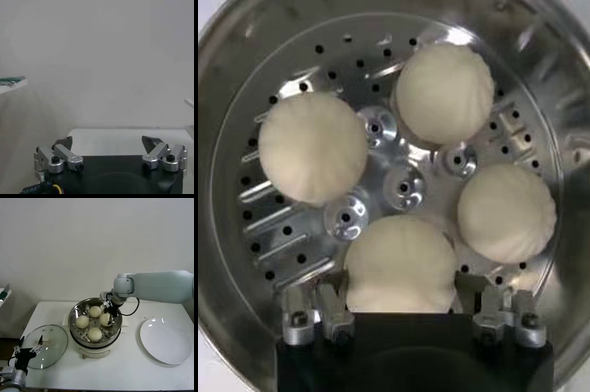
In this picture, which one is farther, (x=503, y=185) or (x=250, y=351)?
(x=503, y=185)

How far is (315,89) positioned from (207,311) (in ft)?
0.57

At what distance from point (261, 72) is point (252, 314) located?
170 millimetres

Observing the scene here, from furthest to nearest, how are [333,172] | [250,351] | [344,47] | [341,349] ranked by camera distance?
1. [344,47]
2. [333,172]
3. [250,351]
4. [341,349]

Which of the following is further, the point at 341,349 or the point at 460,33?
the point at 460,33

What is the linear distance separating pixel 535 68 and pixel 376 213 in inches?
6.72

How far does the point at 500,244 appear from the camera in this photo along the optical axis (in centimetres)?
24.8

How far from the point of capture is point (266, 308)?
242 millimetres

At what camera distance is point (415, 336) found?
14.9 centimetres

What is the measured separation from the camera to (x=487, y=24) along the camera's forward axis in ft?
0.90

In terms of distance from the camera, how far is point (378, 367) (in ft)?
0.41

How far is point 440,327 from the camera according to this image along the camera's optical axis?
0.15 metres

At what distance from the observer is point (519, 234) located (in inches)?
9.50

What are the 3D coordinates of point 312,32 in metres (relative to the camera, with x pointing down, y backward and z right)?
(-0.126, -0.266, -0.063)

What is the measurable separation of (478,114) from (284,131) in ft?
0.44

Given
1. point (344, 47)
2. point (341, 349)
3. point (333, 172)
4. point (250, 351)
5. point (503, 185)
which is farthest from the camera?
point (344, 47)

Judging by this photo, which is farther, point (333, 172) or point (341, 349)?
point (333, 172)

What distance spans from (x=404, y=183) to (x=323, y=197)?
0.232ft

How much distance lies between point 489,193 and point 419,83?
0.09 m

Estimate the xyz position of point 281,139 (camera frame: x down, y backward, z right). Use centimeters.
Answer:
(-3.4, -20.7, -6.7)

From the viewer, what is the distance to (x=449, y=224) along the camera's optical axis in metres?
0.28

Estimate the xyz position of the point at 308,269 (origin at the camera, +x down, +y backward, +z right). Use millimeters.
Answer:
(54, -255, -63)

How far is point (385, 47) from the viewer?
0.28 meters
